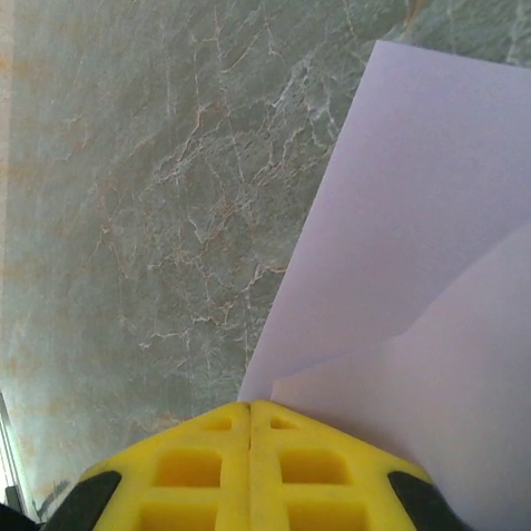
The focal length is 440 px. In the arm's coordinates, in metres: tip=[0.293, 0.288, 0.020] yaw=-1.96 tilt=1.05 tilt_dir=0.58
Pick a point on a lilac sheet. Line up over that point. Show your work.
Lilac sheet: at (450, 219)
Where the gripper would land: (290, 416)
Offset right in the picture: about 0.040 m
Offset up in the picture: about 0.040 m
Picture right, in the arm's axes = (cos(yaw), sin(yaw)) = (cos(-1.96), sin(-1.96)) = (-0.379, -0.925)
Picture up, in the arm's axes = (-sin(yaw), cos(yaw)) = (0.925, -0.379)
Move = offset right * picture right + offset up * picture up = 0.040 * (-0.379, -0.925) + 0.040 * (0.925, -0.379) = (0.022, -0.052) m
New position = tip + move = (0.293, 0.288) + (0.022, -0.052) = (0.315, 0.236) m
Length of the move = sqrt(0.022^2 + (-0.052)^2) = 0.056 m
Lined up before the move (within 0.02 m)? 0.056 >= 0.02, so no
